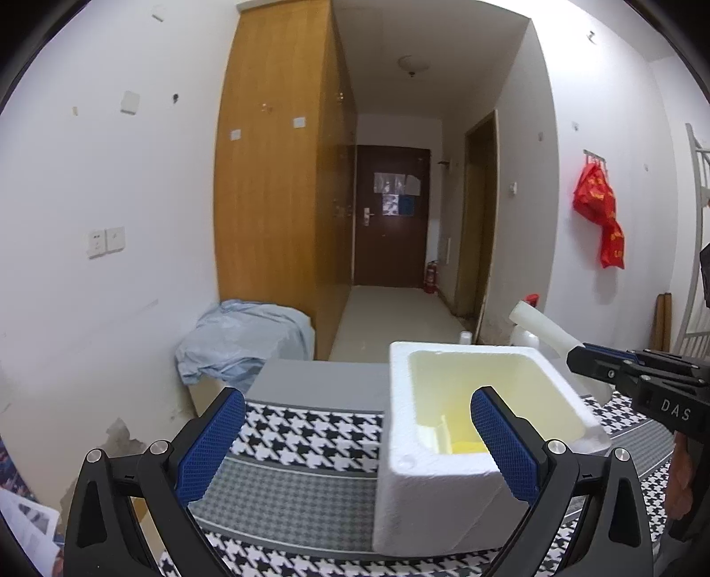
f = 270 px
Q1. How distant is point (x=325, y=348) from point (x=226, y=242), in metres? A rough figure will do. Return JSON.
A1. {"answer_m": 0.9}

Q2. Give me the range from the camera to point (x=226, y=242). Use metres. A rough figure will do. Return JSON.
A2. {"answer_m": 1.4}

Q3. I need to know which of point (x=325, y=348) and point (x=386, y=218) is farther from the camera. Return JSON.
A3. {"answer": "point (x=386, y=218)"}

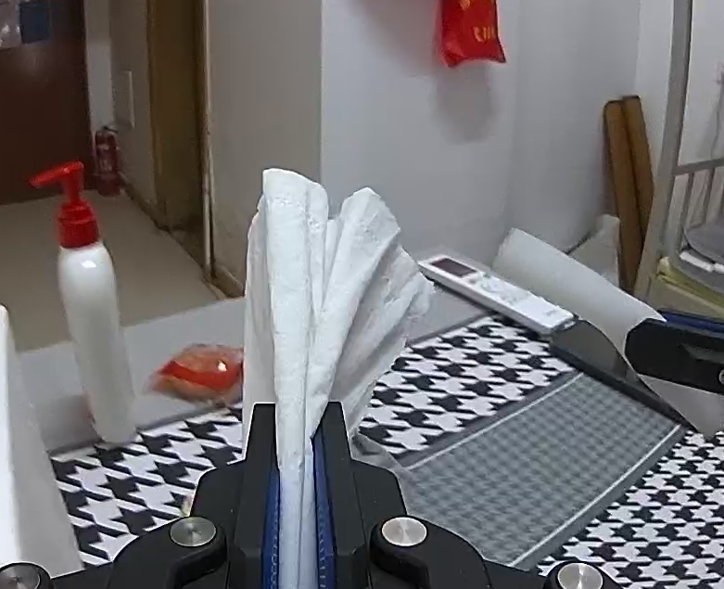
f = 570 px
Q4. How distant is point (x=451, y=421) from point (x=448, y=162), in metres? A rough figure will do. Return JSON.
A4. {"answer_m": 1.4}

Q5. Give me the range from the camera to point (x=451, y=421). Use metres. A rough figure will do. Return JSON.
A5. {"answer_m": 0.4}

Q6. I need to know which of point (x=305, y=496) and point (x=529, y=79) is farther from the camera. Return JSON.
A6. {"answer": "point (x=529, y=79)"}

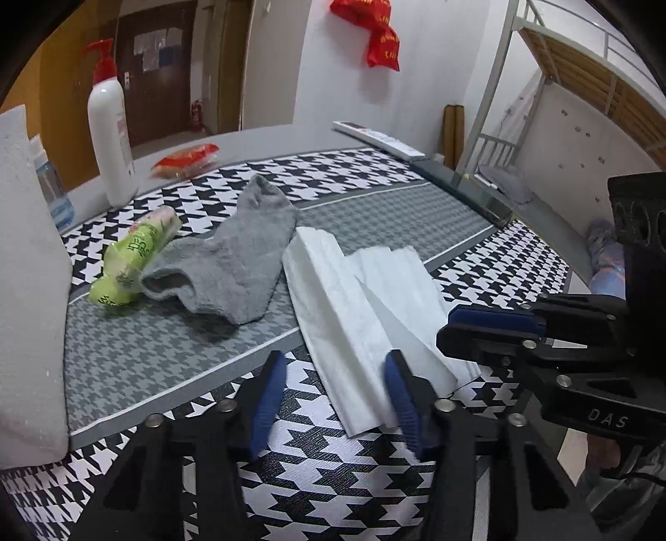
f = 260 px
Q7. How distant is point (x=482, y=478) from point (x=416, y=115), in metres? A rough figure will do. Return JSON.
A7. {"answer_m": 2.0}

Q8. Give me the range from the camera to point (x=162, y=107). Use metres. A rough figure will do. Return JSON.
A8. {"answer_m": 2.1}

Q9. I need to know which of point (x=482, y=478) and point (x=286, y=262) is farther from the camera. Return JSON.
A9. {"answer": "point (x=286, y=262)"}

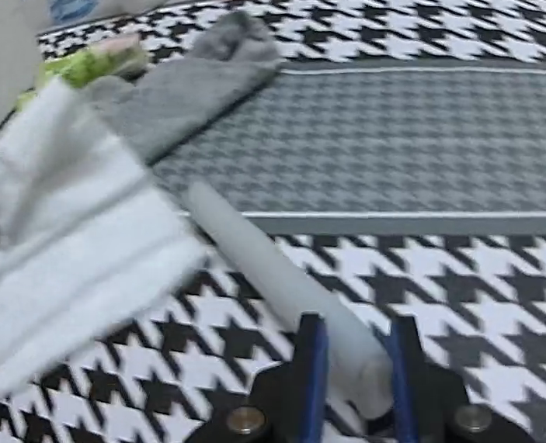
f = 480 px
Q10. How distant is point (x=403, y=113) from point (x=44, y=185), in metres? A rough figure will do. Return JSON.
A10. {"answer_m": 0.2}

Q11. Give me the range from the camera to point (x=44, y=185). Use metres. A rough figure will do. Return JSON.
A11. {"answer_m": 0.2}

Q12. I need to know which of point (x=274, y=326) and point (x=8, y=202) is farther from the camera. Return JSON.
A12. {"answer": "point (x=8, y=202)"}

